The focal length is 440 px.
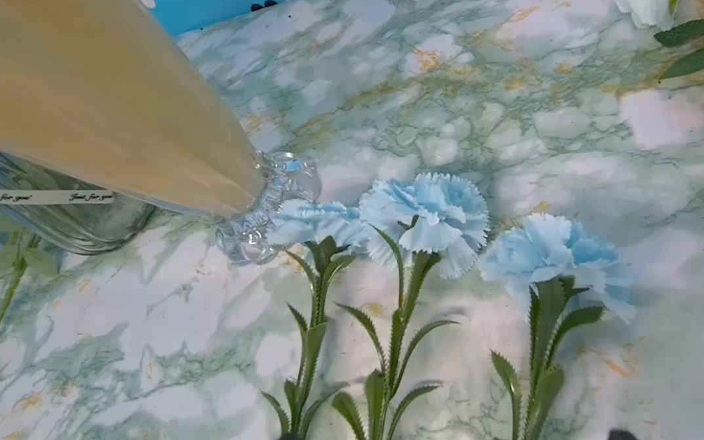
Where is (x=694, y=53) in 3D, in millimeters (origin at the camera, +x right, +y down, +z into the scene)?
(205, -94, 226)

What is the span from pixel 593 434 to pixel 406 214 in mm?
133

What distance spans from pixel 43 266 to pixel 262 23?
1.031 feet

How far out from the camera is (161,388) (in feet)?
1.112

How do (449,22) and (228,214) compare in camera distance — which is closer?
(228,214)

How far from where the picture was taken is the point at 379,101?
1.187 feet

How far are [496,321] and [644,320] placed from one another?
0.242 feet

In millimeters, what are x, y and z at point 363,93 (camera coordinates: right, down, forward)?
(13, -102, 377)

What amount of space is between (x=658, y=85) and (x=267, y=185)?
27.3 centimetres

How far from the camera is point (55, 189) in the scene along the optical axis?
0.402m

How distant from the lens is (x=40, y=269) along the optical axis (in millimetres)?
488

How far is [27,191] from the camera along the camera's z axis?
1.284 ft

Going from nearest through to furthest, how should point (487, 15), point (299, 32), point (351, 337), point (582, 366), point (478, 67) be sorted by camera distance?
point (582, 366) < point (351, 337) < point (478, 67) < point (487, 15) < point (299, 32)

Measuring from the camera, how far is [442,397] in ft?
0.751

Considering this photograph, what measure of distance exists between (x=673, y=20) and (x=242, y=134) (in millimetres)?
295

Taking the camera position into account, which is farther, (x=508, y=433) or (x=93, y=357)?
(x=93, y=357)

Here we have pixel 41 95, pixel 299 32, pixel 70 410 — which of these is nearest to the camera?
pixel 41 95

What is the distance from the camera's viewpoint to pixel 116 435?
0.342 metres

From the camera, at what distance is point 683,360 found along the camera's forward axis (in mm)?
175

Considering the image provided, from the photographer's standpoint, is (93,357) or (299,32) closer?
(93,357)

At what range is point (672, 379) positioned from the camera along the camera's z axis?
175 millimetres

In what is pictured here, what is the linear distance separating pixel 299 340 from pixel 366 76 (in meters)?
0.214

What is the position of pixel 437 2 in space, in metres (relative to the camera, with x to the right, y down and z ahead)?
(0.079, -0.184, 0.384)
